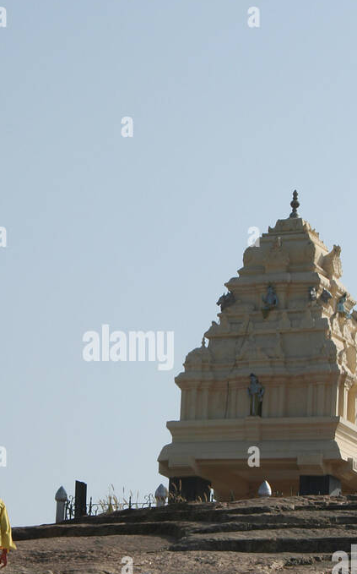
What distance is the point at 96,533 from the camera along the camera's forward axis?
1752cm

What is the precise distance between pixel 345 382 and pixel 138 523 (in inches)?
753

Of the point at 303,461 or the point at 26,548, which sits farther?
the point at 303,461

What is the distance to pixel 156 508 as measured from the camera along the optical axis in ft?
62.6

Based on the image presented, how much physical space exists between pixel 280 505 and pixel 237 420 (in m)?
17.8

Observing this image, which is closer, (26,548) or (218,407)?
(26,548)

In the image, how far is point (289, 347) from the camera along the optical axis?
36607 mm

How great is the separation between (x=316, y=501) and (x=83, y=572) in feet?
16.9

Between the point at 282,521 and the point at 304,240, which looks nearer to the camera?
the point at 282,521

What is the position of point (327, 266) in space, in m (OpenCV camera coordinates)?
(4.06, -0.54, 38.80)

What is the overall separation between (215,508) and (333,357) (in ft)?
58.6

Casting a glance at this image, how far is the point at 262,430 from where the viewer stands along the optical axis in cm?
3552

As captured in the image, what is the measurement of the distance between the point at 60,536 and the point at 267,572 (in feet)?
14.0

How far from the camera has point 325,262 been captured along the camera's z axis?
38746 millimetres

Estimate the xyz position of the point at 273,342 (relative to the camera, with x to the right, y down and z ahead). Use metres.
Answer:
(2.45, 1.45, 36.76)

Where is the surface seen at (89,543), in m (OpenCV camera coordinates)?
(-1.02, 2.96, 16.18)

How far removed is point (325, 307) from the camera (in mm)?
37309

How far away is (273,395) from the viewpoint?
118 feet

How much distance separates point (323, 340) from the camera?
119 ft

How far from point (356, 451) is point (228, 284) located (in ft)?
19.3

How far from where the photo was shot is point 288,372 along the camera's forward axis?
35.8 meters
